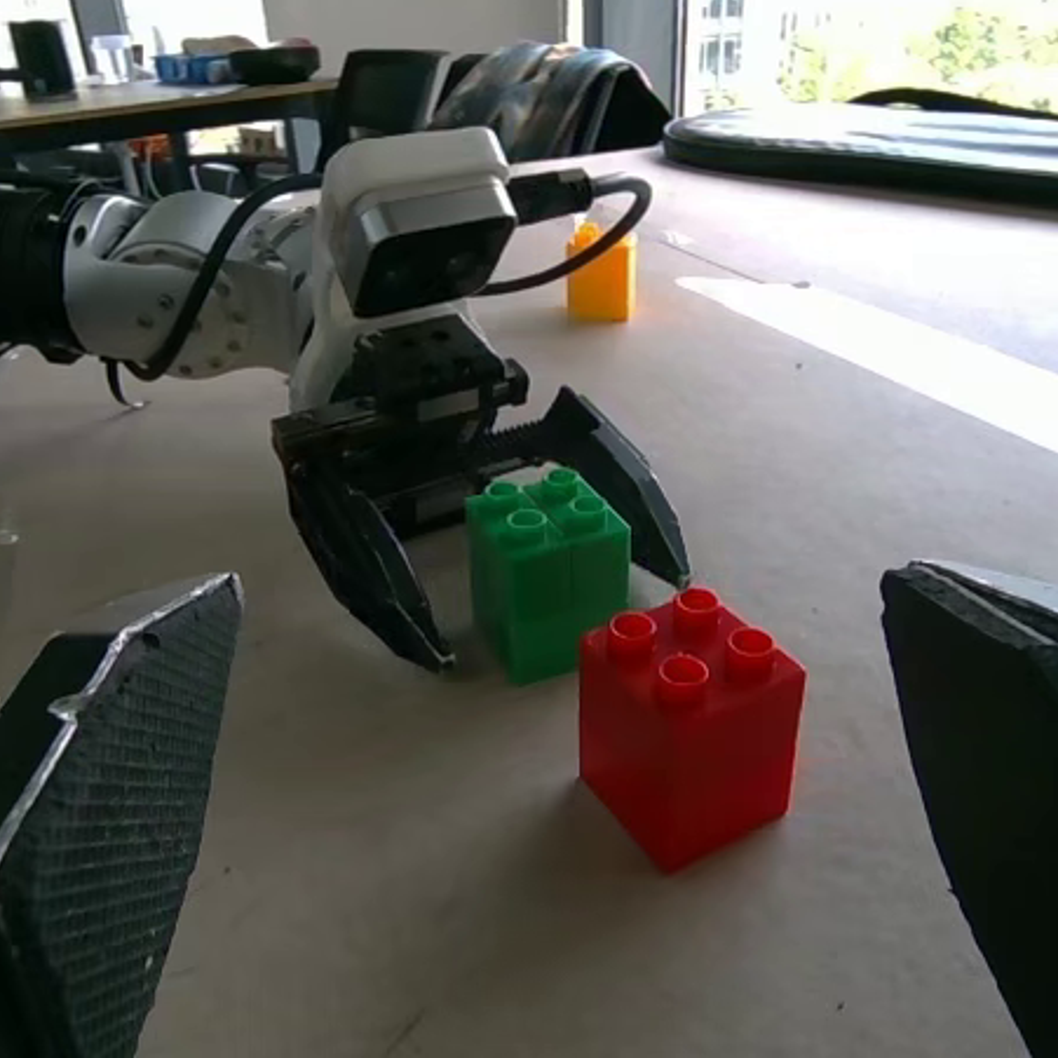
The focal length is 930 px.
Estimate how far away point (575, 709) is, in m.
0.214
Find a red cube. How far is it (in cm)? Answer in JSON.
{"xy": [690, 693], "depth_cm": 15.8}
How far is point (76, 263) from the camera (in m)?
0.326
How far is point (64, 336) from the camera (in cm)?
34.0
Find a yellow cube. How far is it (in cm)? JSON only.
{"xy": [601, 289], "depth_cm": 44.1}
